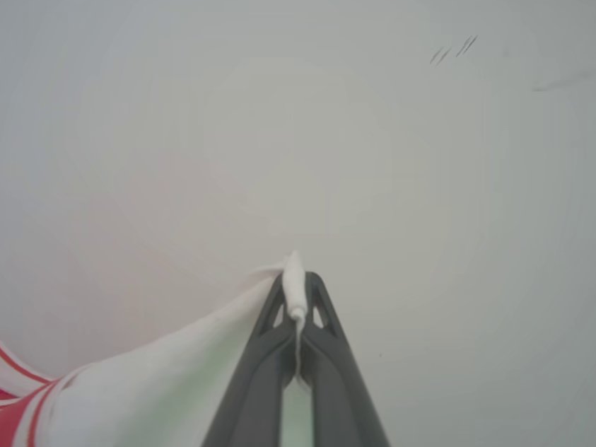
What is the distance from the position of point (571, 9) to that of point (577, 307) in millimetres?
258

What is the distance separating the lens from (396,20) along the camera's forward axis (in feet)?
0.891

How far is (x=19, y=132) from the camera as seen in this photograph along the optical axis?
0.392m

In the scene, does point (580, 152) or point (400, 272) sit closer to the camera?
point (580, 152)

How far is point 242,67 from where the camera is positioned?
0.346 m

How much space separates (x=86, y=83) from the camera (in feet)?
1.266

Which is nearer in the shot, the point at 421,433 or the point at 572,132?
the point at 572,132

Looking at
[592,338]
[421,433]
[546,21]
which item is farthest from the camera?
[421,433]

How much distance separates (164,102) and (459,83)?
289 mm

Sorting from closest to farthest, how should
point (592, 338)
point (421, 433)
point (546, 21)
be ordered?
point (546, 21) < point (592, 338) < point (421, 433)

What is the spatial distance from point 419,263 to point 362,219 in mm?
71

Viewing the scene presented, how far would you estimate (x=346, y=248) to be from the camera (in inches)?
14.09

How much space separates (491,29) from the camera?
0.835 ft

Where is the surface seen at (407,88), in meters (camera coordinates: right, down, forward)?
(0.087, -0.107, 0.276)

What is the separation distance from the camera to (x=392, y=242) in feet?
1.144

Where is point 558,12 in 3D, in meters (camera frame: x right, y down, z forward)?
(0.194, -0.157, 0.253)

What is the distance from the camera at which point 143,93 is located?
37.5 centimetres

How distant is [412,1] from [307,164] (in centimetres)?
16.3

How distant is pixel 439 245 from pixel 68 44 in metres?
0.455

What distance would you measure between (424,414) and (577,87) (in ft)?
1.136

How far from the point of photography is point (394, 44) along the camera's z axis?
10.85 inches

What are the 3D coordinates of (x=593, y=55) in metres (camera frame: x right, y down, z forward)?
(0.230, -0.131, 0.264)

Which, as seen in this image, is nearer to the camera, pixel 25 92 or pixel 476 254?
pixel 476 254
